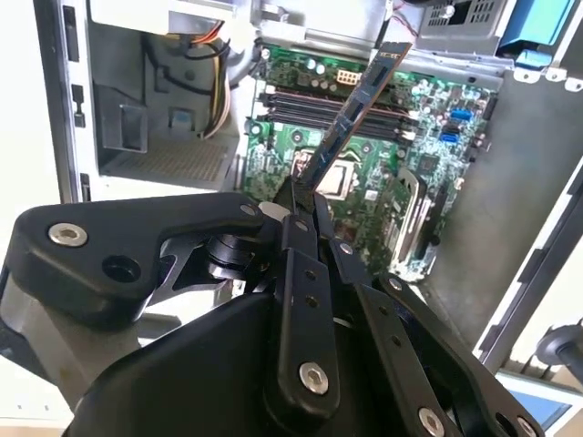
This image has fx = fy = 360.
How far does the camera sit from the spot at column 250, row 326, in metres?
~0.077 m

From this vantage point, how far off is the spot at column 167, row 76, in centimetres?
~35.0 cm

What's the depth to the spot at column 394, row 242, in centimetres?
~36.0 cm

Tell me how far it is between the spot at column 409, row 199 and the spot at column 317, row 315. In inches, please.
~11.1 in

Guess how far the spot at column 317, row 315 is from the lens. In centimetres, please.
~7.8 cm

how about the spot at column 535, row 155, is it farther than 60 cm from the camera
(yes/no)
no

